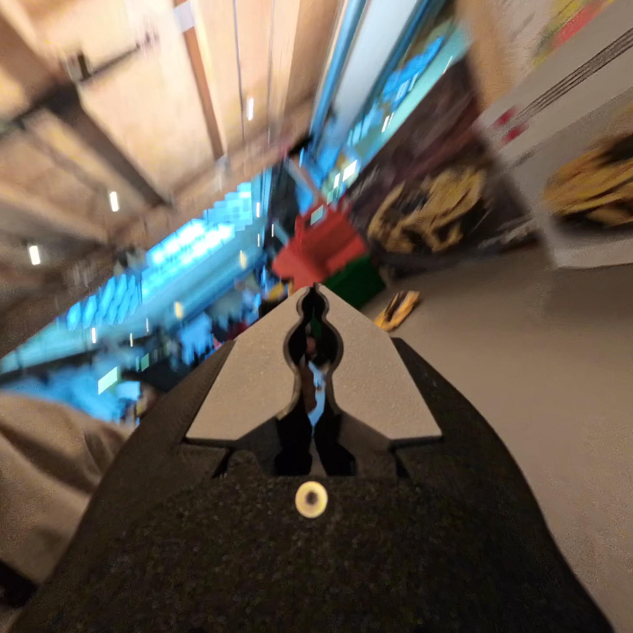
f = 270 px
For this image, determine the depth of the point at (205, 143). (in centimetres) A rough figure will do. 433
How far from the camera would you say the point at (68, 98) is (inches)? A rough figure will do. 91
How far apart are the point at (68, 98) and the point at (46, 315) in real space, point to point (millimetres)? 3595
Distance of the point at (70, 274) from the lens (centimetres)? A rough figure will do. 438
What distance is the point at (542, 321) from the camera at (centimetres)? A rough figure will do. 26
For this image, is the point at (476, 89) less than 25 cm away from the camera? No.
